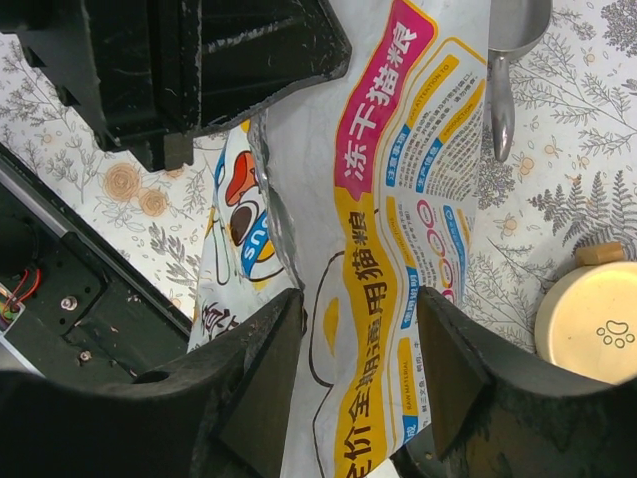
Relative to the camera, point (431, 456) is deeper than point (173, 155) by 26.2 centimeters.
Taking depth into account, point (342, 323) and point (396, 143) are 9.4 centimeters apart.
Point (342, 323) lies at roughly 18.3 centimeters from the camera.
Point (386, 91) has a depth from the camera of 19.2 centimeters.
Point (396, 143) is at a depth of 21.4 centimeters.
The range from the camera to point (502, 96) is 35.8 centimeters.
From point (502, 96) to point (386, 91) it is 21.7 centimeters.
